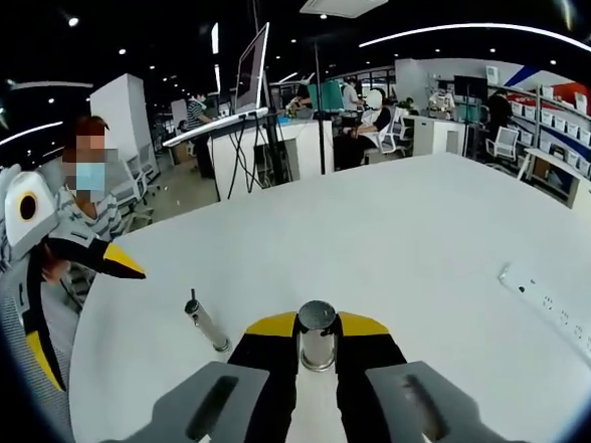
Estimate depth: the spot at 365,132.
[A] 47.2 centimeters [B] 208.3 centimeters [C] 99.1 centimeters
[B] 208.3 centimeters
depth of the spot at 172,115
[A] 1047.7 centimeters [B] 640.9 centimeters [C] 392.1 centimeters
[C] 392.1 centimeters
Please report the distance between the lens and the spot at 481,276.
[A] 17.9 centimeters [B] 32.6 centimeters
[A] 17.9 centimeters
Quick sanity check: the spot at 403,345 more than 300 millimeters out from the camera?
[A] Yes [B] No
[B] No
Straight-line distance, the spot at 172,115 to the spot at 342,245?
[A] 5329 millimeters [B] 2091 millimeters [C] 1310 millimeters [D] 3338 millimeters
[A] 5329 millimeters
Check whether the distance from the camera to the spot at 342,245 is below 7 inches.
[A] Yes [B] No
[B] No
